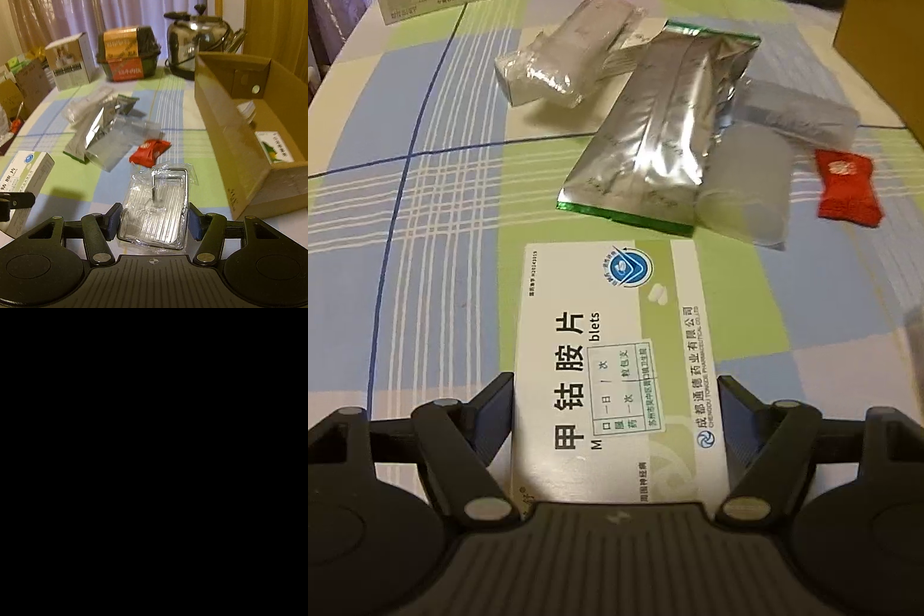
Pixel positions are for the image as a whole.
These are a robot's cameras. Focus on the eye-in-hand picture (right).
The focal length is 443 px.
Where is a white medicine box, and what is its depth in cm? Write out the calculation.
Location: (616, 335)
Edges: (514, 370), (717, 376)
Span in pixels = sqrt((717 - 514)**2 + (376 - 370)**2) = 203 px
Actual span ~ 6.7 cm
Depth = focal length * actual span / span in pixels = 443 * 6.7 / 203 = 14.6 cm
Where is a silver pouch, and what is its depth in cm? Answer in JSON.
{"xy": [661, 122], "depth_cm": 24.3}
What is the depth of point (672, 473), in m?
0.125
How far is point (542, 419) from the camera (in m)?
0.133
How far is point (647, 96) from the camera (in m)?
0.251
